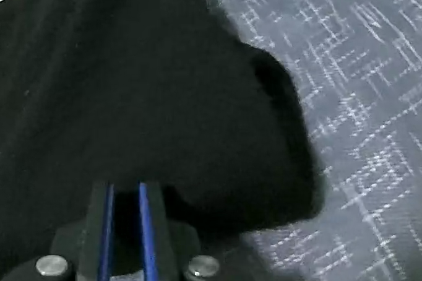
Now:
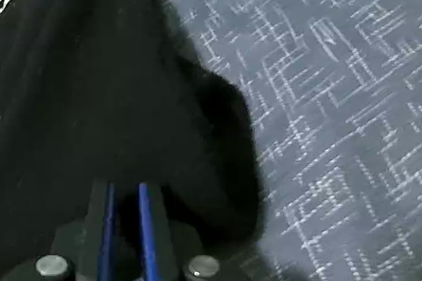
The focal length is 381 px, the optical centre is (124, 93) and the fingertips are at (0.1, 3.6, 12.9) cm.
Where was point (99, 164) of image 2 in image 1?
[134, 142]
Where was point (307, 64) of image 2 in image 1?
[353, 45]
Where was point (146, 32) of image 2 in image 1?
[184, 10]
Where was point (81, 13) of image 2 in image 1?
out of view
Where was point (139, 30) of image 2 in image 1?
[176, 9]
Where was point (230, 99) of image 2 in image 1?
[278, 76]
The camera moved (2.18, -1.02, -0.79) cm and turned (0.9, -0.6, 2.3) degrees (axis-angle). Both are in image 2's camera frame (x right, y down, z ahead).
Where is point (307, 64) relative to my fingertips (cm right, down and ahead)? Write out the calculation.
Match in image 1: (353, 45)
Lens distortion: too large to triangulate
Depth by eye ≈ 14.9 cm
Right of the camera ≈ 7.8 cm
Down from the camera ≈ -1.2 cm
Offset = (right, down, depth) - fingertips = (7.8, -1.2, 14.9) - (0.1, 3.6, 12.9) = (7.7, -4.8, 2.0) cm
Is that point where the fingertips would close? no
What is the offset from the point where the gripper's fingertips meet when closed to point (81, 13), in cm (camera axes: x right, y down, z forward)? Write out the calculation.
Match in image 1: out of view, so can't triangulate
Depth by eye ≈ 22.8 cm
Right of the camera = (x - centre x) · depth / focal length = (81 - 124) · 22.8 / 381 = -2.6 cm
Down from the camera = (y - centre y) · depth / focal length = (13 - 93) · 22.8 / 381 = -4.8 cm
Offset = (right, down, depth) - fingertips = (-2.6, -4.8, 22.8) - (0.1, 3.6, 12.9) = (-2.7, -8.4, 9.9) cm
Is that point where the fingertips would close? no
